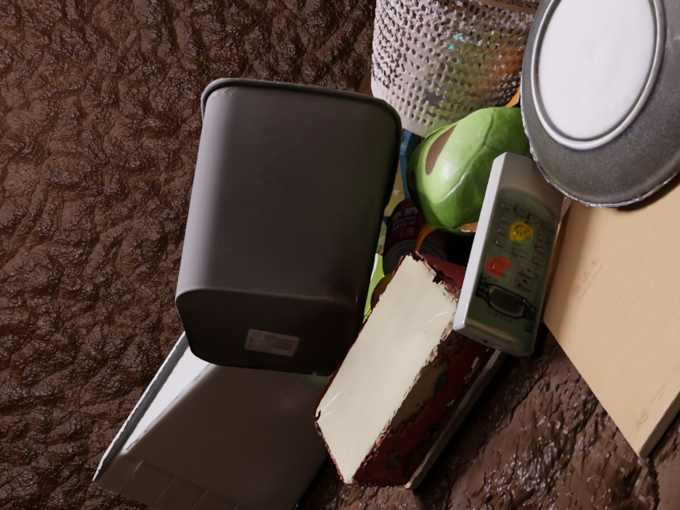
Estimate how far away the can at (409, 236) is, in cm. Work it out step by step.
Opposite edges: (410, 198), (385, 274)
Real size ≈ 8.3 cm
Size in pixels = √((410 − 385)² + (274 − 198)²) = 80 px
Focal length ≈ 710 px
Depth = focal length × real size / size in pixels = 710 × 8.3 / 80 = 73.7 cm
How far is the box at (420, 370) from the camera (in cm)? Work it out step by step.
Opposite edges: (464, 268), (337, 474)
Real size ≈ 17.8 cm
Size in pixels = √((464 − 337)² + (474 − 268)²) = 242 px
Depth = focal length × real size / size in pixels = 710 × 17.8 / 242 = 52.2 cm
